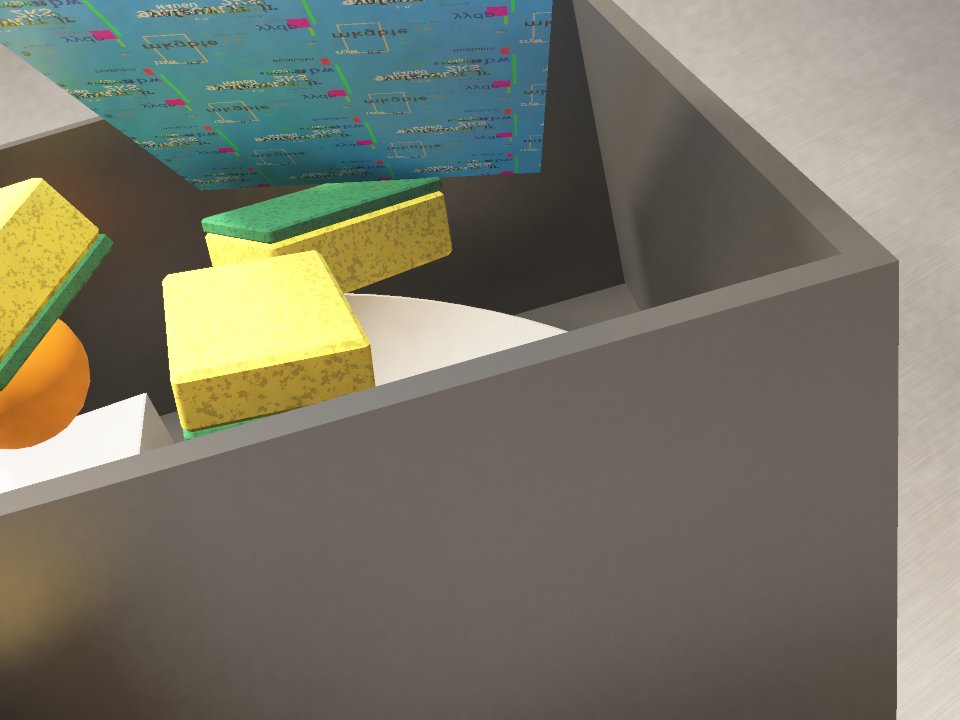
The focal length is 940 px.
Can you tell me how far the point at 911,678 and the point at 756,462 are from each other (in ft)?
0.442

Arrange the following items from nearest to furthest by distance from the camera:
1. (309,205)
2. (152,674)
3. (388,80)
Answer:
(152,674) < (388,80) < (309,205)

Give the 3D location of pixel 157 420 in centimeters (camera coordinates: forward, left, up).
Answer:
(45.0, 15.4, -2.9)

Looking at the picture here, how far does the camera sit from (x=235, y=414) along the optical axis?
0.270 metres

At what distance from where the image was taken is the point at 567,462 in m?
0.216

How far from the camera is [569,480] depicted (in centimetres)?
21.9

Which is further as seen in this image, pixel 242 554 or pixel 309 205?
pixel 309 205

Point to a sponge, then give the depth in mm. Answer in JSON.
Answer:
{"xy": [340, 228], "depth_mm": 390}

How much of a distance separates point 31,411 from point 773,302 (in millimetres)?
325

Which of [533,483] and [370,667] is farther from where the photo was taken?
[370,667]

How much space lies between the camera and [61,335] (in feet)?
1.358

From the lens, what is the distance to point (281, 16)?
0.255 metres

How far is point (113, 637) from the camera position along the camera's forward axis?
8.94 inches

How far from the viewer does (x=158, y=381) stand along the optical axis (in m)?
0.528

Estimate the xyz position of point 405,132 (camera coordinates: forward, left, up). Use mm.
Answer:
(358, 28, 86)

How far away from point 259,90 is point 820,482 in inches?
8.27

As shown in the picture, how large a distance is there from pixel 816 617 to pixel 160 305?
14.65 inches

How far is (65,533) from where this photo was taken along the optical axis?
0.208m
